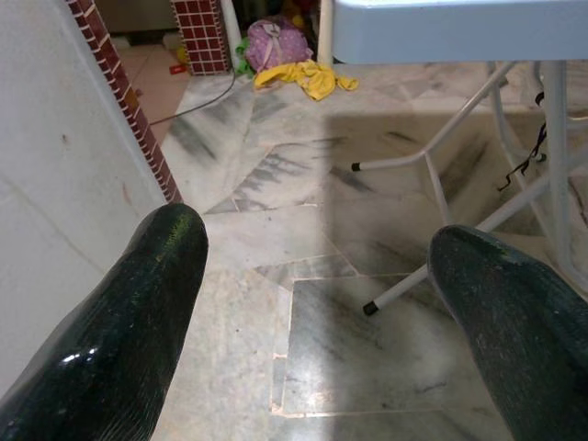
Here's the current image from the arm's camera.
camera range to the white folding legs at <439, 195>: 99.6cm
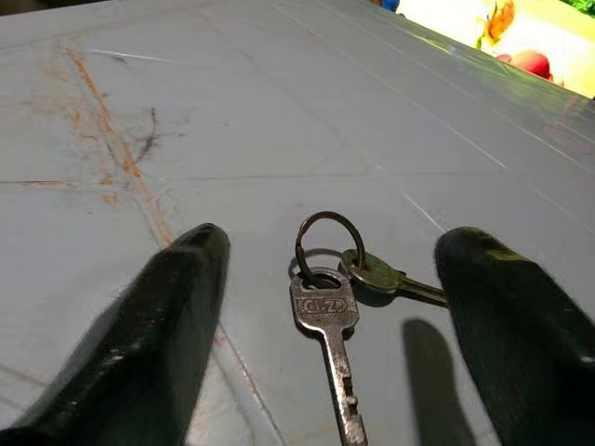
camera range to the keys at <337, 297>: 11.4cm
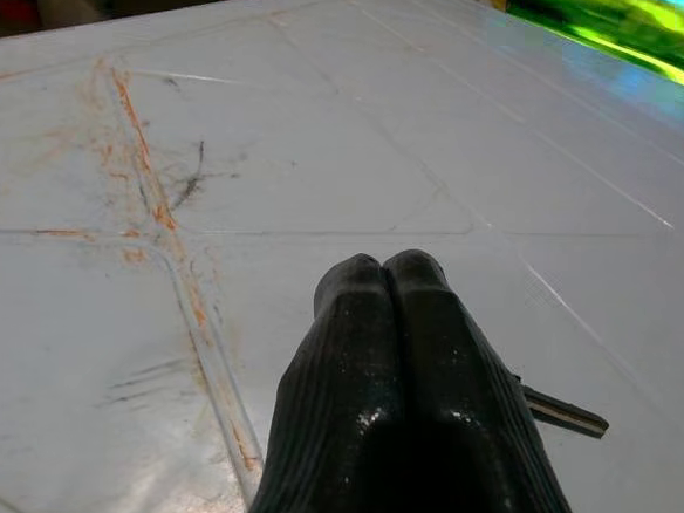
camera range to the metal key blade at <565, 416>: 12.0cm
